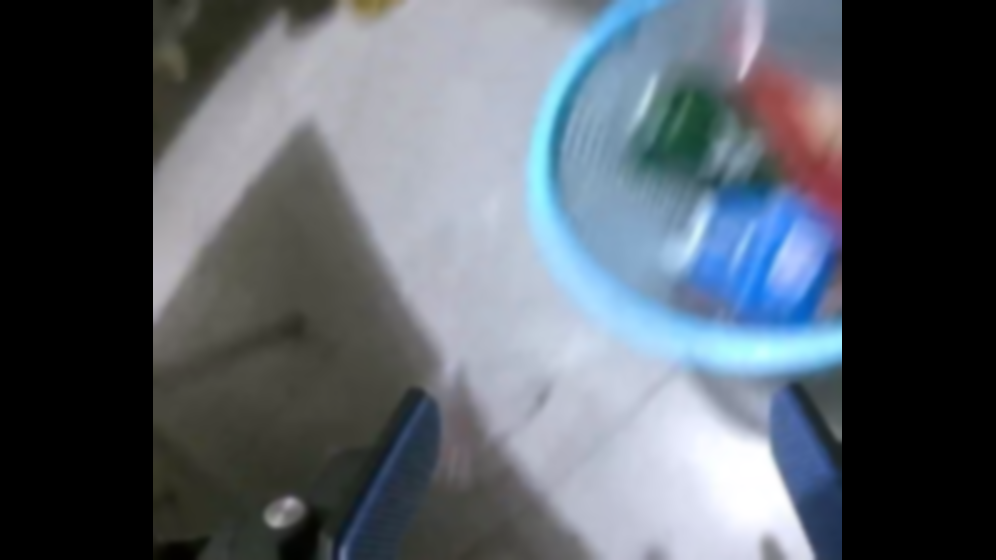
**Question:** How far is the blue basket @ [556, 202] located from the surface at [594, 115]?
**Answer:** Estimated: 72mm.

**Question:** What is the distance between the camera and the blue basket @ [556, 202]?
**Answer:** The camera is 290mm from the blue basket @ [556, 202].

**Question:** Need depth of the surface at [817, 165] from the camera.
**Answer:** Roughly 188mm.

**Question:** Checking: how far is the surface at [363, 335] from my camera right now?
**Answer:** Looks like 657mm.

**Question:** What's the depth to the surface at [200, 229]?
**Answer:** Maybe 1067mm.

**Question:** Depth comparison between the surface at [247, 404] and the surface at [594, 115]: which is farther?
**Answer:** I'd go with the surface at [247, 404].

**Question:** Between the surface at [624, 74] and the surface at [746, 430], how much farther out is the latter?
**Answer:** Close to 63mm.

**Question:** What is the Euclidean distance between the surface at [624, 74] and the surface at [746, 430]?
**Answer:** 275mm

